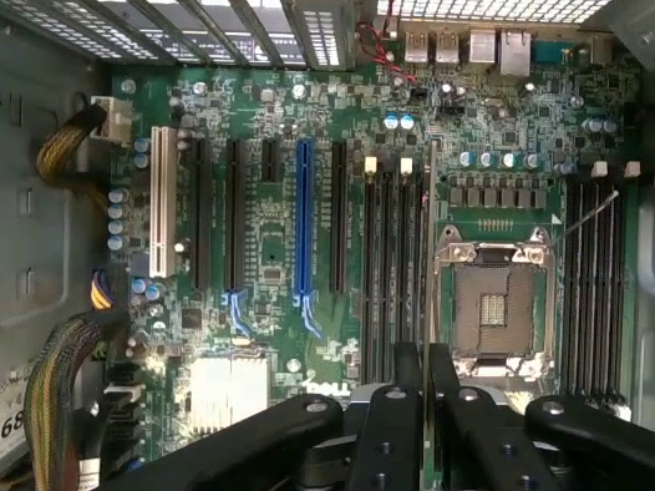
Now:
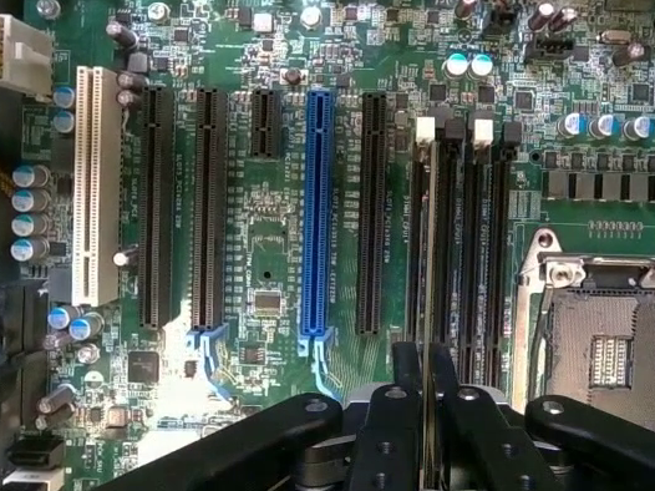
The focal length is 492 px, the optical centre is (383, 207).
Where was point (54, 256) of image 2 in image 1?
[132, 246]
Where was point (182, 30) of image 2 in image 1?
[215, 100]
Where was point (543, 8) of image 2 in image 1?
[444, 87]
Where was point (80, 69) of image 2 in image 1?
[153, 128]
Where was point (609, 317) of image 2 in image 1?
[492, 281]
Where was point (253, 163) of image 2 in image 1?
[262, 185]
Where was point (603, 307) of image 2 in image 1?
[488, 274]
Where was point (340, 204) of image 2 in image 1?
[319, 211]
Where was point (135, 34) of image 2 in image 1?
[184, 102]
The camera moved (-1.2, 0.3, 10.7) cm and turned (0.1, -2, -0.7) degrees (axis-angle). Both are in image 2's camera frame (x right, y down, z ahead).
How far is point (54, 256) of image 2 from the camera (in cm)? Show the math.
In image 1: (132, 246)
Lens distortion: small
Without the rotation = (132, 246) rotated by (-0.1, 2, 0.7) degrees = (153, 243)
Parallax in x = 153 - 54 = 99 px
Pixels from centre = 153 - 383 = -230 px
Depth = (focal length * move right - pixels from centre * move ahead) / parallax = (492 * (-1.2) - (-230) * 10.7) / 99 = (-590.4 - (-2461)) / 99 = 1870.6 / 99 = 18.9 cm
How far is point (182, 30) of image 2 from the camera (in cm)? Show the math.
In image 1: (215, 100)
Lens distortion: small
Without the rotation = (215, 100) rotated by (-0.1, 2, 0.7) degrees = (235, 100)
Parallax in y = 100 - 30 = 70 px
Pixels from centre = 100 - 207 = -107 px
Depth = (focal length * move down - pixels from centre * move ahead) / parallax = (492 * 0.3 - (-107) * 10.7) / 70 = (147.6 - (-1144.9)) / 70 = 1292.5 / 70 = 18.5 cm
